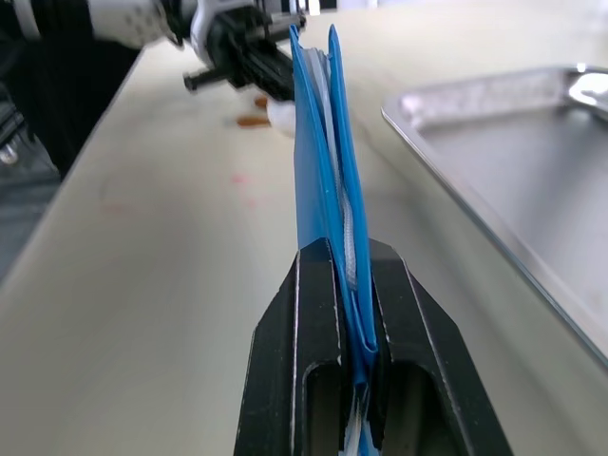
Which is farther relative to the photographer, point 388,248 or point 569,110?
point 569,110

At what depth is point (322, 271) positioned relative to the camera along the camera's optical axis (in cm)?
7.3

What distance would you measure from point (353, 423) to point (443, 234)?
0.527 ft

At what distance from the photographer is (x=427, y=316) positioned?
2.53 inches

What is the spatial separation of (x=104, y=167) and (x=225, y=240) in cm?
14.2

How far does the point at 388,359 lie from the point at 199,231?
184 mm

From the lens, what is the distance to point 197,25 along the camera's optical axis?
0.293 metres

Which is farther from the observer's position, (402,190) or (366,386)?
(402,190)

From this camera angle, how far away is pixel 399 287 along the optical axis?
6.9cm

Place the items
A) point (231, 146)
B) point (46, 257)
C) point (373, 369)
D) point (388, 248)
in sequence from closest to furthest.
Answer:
point (373, 369) → point (388, 248) → point (46, 257) → point (231, 146)

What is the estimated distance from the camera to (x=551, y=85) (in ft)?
0.969

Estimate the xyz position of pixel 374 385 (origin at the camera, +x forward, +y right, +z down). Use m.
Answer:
(0.061, 0.012, 0.026)

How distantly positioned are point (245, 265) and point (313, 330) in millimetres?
142

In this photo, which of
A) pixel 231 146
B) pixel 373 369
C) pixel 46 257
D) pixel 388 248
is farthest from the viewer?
pixel 231 146

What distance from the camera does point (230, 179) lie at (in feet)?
0.876

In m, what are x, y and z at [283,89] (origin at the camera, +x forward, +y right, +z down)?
(0.283, -0.016, -0.103)

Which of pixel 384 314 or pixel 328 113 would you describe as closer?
pixel 384 314

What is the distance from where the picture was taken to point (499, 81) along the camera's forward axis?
28.5 cm

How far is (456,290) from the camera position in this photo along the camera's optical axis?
176mm

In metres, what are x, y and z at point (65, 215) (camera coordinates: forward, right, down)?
(0.243, -0.158, -0.007)

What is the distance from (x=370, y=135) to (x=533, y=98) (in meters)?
0.138

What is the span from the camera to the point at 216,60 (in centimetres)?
30.2

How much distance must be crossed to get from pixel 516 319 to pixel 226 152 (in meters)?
0.228
